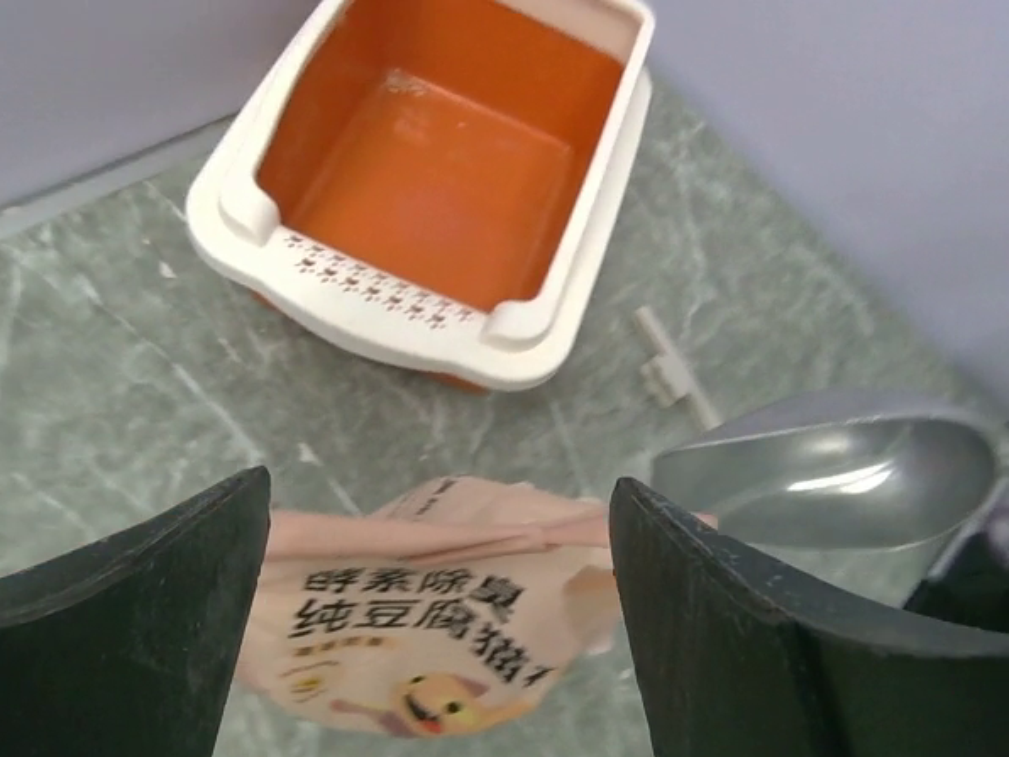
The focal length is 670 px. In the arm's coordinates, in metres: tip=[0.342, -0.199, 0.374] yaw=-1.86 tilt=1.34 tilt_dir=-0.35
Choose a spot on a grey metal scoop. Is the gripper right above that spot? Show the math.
Grey metal scoop: at (830, 469)
Spot straight below the gripper: (392, 560)
Offset right in the picture ≈ 0.185 m
Offset up in the picture ≈ 0.052 m
Picture right, in the arm's axes = (cos(yaw), sin(yaw)) = (cos(-1.86), sin(-1.86)) = (-0.285, -0.958)
Picture up, in the arm's axes = (-sin(yaw), cos(yaw)) = (0.958, -0.285)
Move = offset right × picture right + offset up × picture up = 0.185 × (-0.285, -0.958) + 0.052 × (0.958, -0.285) = (-0.003, -0.192) m
New position = tip + move = (0.342, -0.199) + (-0.003, -0.192) = (0.339, -0.391) m
Length of the move = √((-0.003)² + (-0.192)²) = 0.192 m
Lined up (within 0.02 m)? 0.192 ≥ 0.02, so no
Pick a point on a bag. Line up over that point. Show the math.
Bag: at (427, 617)
Spot straight below the gripper: (392, 560)
Offset right in the picture ≈ 0.035 m
Offset up in the picture ≈ 0.001 m
Picture right, in the arm's axes = (cos(yaw), sin(yaw)) = (cos(-1.86), sin(-1.86)) = (-0.285, -0.958)
Picture up, in the arm's axes = (-sin(yaw), cos(yaw)) = (0.958, -0.285)
Move = offset right × picture right + offset up × picture up = 0.035 × (-0.285, -0.958) + 0.001 × (0.958, -0.285) = (-0.009, -0.034) m
New position = tip + move = (0.342, -0.199) + (-0.009, -0.034) = (0.333, -0.233) m
Length of the move = √((-0.009)² + (-0.034)²) = 0.035 m
Already lined up (within 0.02 m)? 0.035 ≥ 0.02, so no
